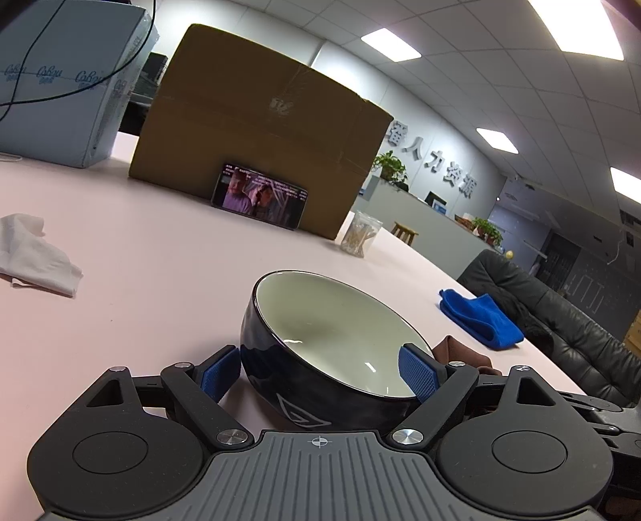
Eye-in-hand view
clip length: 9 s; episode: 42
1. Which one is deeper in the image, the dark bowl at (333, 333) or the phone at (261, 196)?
That would be the phone.
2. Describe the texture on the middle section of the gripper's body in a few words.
Parallel raised ridges
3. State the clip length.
The clip length is 9 s.
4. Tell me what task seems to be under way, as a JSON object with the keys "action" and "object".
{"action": "grasping or placing", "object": "dark bowl"}
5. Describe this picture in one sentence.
A black gripper with blue pads is at a dark bowl with a pale inside on a light table, with a phone leaning on a cardboard box, a small clear container and cloths around it, in an office-like room.
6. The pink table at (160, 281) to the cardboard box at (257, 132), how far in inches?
My estimate is 13.7 in.
